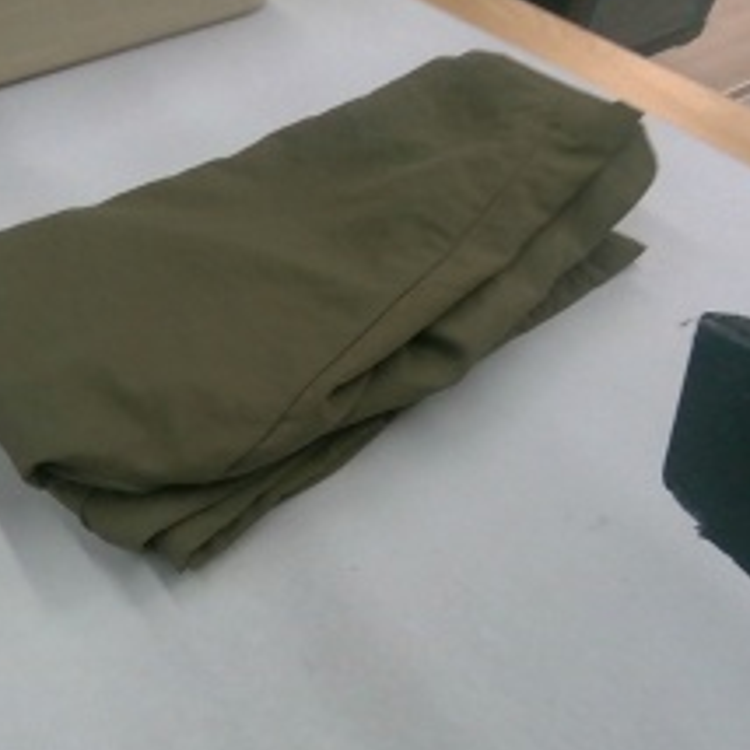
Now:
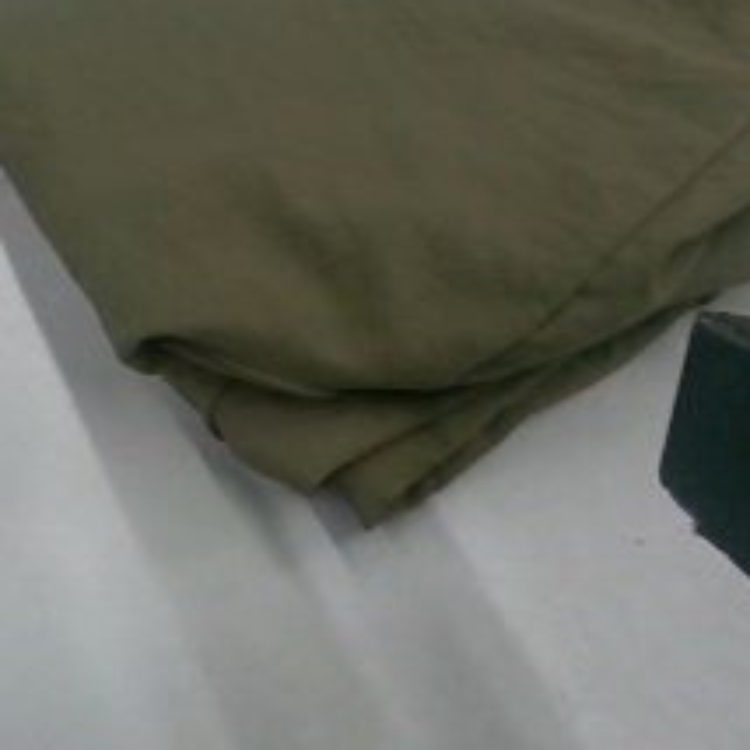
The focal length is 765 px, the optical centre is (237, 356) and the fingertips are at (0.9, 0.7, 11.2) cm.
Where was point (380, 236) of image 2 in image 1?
[171, 395]
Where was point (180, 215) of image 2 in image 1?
[56, 393]
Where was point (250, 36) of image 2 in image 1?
[99, 282]
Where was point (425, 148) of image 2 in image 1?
[201, 344]
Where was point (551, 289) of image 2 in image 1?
[266, 417]
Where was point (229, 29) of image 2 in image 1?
[85, 278]
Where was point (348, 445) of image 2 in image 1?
[162, 519]
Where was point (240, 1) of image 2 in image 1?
[92, 260]
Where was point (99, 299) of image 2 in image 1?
[10, 448]
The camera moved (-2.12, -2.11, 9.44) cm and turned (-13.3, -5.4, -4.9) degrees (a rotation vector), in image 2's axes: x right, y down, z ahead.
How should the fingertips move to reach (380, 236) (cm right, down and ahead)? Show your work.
Same point in image 1: (171, 395)
Lens distortion: small
Without the rotation = (171, 395) rotated by (13.3, 5.4, 4.9) degrees = (248, 213)
Shift in x = 248 - 380 = -132 px
Pixels from centre = 248 - 237 = 11 px
Depth = (focal length * move right - pixels from centre * move ahead) / shift = (765 * (-2.12) - 11 * 9.44) / (-132) = (-1621.8 - 103.84) / (-132) = -1725.64 / (-132) = 13.1 cm
Right of the camera = (x - centre x) * depth / focal length = (380 - 237) * 13.1 / 765 = 2.4 cm
Down from the camera = (y - centre y) * depth / focal length = (236 - 356) * 13.1 / 765 = -2.1 cm
Offset = (right, down, depth) - fingertips = (2.4, -2.1, 13.1) - (0.9, 0.7, 11.2) = (1.5, -2.8, 1.9) cm
Between the fingers? no
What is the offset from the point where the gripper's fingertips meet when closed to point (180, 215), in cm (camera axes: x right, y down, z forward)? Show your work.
Same point in image 1: (56, 393)
Lens distortion: small
Without the rotation = (56, 393) rotated by (13.3, 5.4, 4.9) degrees = (134, 202)
Shift in x = 134 - 180 = -46 px
Pixels from centre = 134 - 237 = -103 px
Depth = (focal length * move right - pixels from centre * move ahead) / shift = (765 * (-2.12) - (-103) * 9.44) / (-46) = (-1621.8 - (-972.32)) / (-46) = -649.48 / (-46) = 14.1 cm
Right of the camera = (x - centre x) * depth / focal length = (180 - 237) * 14.1 / 765 = -1.1 cm
Down from the camera = (y - centre y) * depth / focal length = (215 - 356) * 14.1 / 765 = -2.6 cm
Offset = (right, down, depth) - fingertips = (-1.1, -2.6, 14.1) - (0.9, 0.7, 11.2) = (-2.0, -3.3, 2.9) cm
Between the fingers? no
